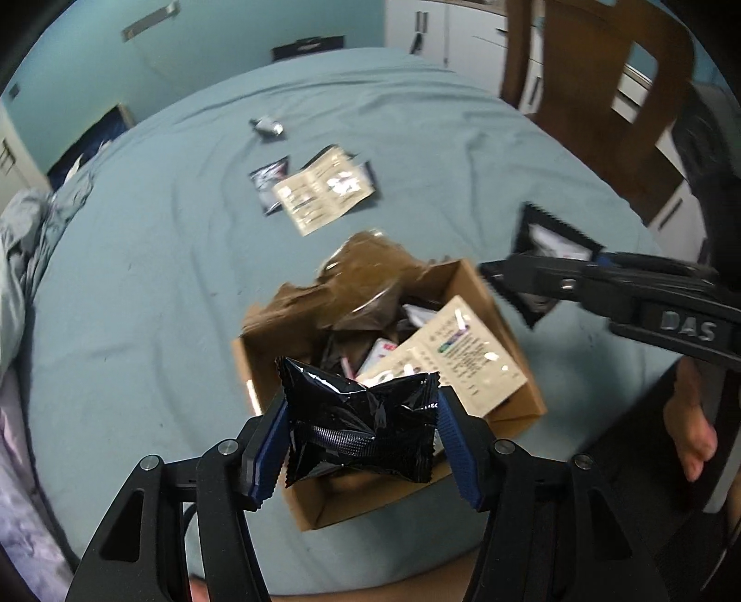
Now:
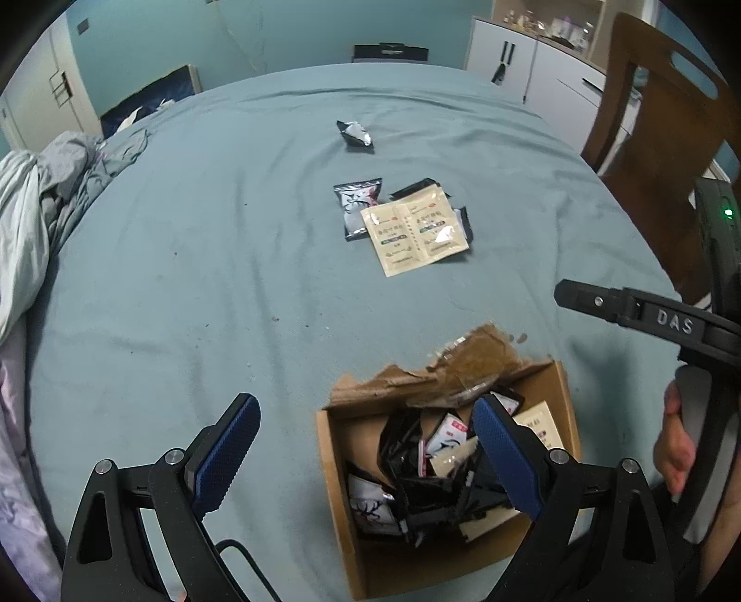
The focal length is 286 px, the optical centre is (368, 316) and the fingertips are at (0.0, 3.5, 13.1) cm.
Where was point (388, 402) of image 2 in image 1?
[296, 324]
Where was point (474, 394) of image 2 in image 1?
[380, 303]
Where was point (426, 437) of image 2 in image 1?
[354, 361]
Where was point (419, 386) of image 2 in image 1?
[314, 300]
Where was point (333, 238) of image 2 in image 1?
[254, 216]
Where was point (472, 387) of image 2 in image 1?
[374, 296]
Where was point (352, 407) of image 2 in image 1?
[264, 333]
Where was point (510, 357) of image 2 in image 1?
[404, 261]
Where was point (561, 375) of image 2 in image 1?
[471, 271]
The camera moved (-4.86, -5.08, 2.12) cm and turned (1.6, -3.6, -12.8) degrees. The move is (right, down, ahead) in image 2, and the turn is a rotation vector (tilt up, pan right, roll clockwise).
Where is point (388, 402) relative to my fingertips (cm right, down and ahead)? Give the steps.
In image 1: (296, 324)
Lens distortion: small
Without the rotation = (296, 324) rotated by (-1.6, 3.6, 12.8) degrees = (314, 318)
Parallax in y = 318 − 402 = -84 px
Pixels from centre = 318 − 316 = 2 px
Depth = (focal length × move down − pixels from centre × move ahead) ÷ parallax = (286 × (-5.08) − 2 × 2.12) ÷ (-84) = (-1452.88 − 4.24) ÷ (-84) = -1457.12 ÷ (-84) = 17.3 cm
Right of the camera ≈ 1.3 cm
Down from the camera ≈ 5.4 cm
From the fingertips = (right, down, depth) − fingertips = (1.3, 5.4, 17.3) − (0.0, 3.5, 13.1) = (1.3, 1.9, 4.2) cm
Between the fingers? no
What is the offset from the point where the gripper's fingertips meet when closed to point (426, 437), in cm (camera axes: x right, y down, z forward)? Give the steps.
In image 1: (354, 361)
Lens distortion: too large to triangulate
Depth by eye ≈ 20.0 cm
Right of the camera ≈ 4.4 cm
Down from the camera ≈ 9.2 cm
From the fingertips = (right, down, depth) − fingertips = (4.4, 9.2, 20.0) − (0.0, 3.5, 13.1) = (4.4, 5.7, 6.9) cm
Between the fingers? no
